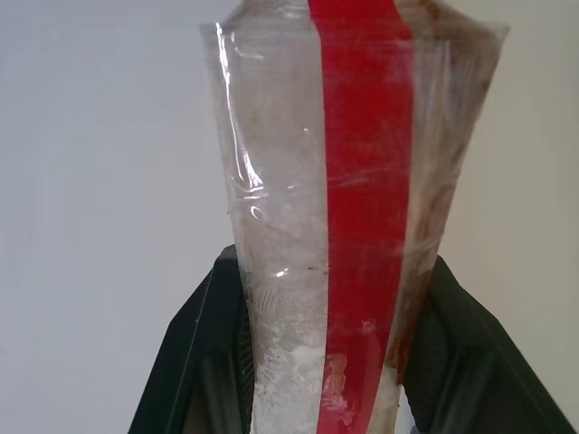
<question>What is the depth value of the point at (377,403)?</question>
<answer>Depth: 3.0 in.</answer>
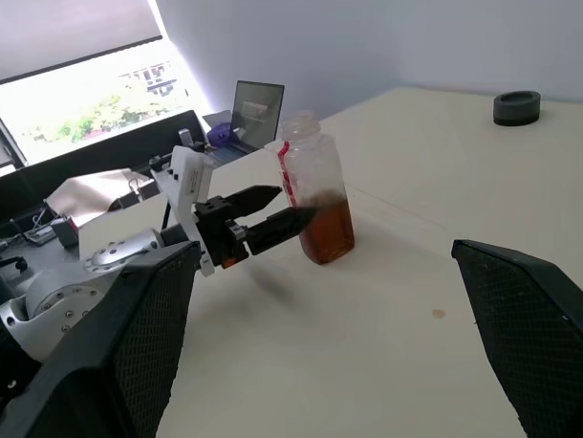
<question>What is the depth value of the point at (538,411)?</question>
<answer>Depth: 2.7 in.</answer>
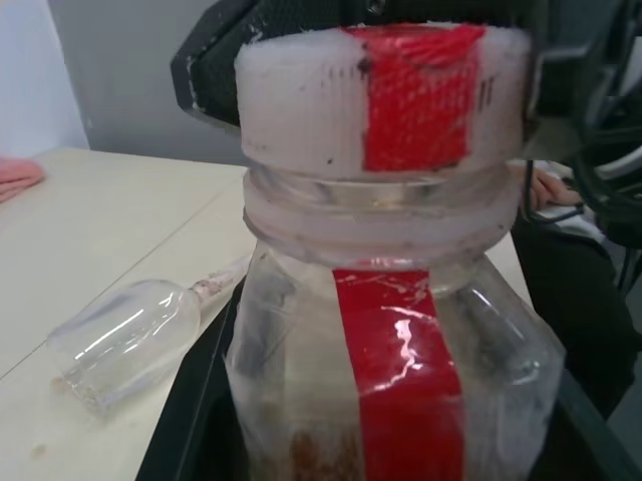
<question>What is the depth value of the point at (360,276)?</question>
<answer>Depth: 2.4 in.</answer>
